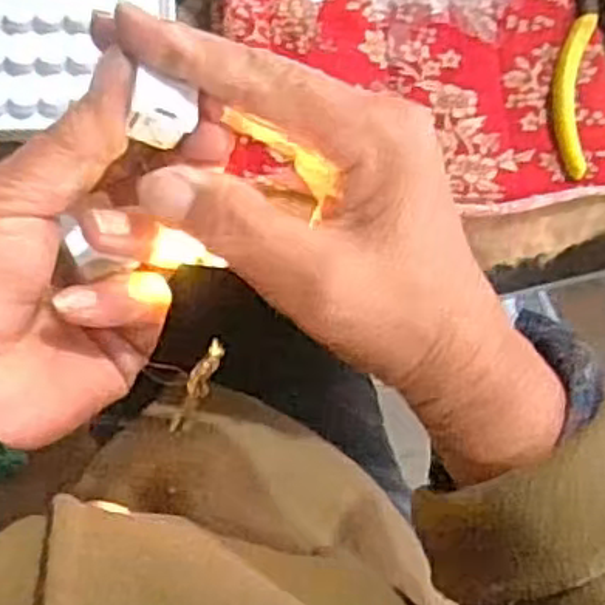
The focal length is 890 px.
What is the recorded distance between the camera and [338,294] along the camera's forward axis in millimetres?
255

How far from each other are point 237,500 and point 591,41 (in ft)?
0.839

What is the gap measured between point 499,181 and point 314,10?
104mm

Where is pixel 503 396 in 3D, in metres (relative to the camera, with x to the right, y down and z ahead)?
(0.062, 0.030, 0.278)

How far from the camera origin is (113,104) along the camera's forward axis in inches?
10.06

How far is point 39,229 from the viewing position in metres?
0.256

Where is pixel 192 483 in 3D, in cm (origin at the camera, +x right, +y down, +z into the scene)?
(-5.1, 8.4, 40.0)

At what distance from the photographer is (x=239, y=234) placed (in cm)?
25.3

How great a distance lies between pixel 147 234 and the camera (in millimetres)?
270

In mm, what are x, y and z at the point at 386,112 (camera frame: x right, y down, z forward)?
(23, -52, 257)

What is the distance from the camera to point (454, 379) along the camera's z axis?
0.905ft

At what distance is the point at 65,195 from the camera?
25.7 centimetres

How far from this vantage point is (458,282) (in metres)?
0.277

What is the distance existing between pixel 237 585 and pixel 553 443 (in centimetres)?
11.5

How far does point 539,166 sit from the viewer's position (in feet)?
1.273
